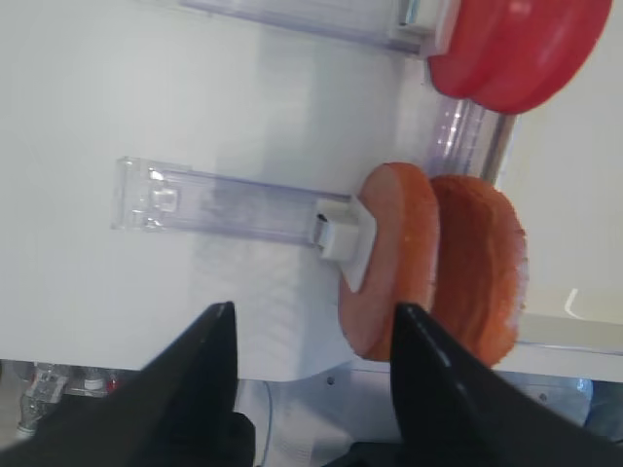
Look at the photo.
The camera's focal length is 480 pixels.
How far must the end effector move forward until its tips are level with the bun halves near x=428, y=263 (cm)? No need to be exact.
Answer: Something like 7cm.
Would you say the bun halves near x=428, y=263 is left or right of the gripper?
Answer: right
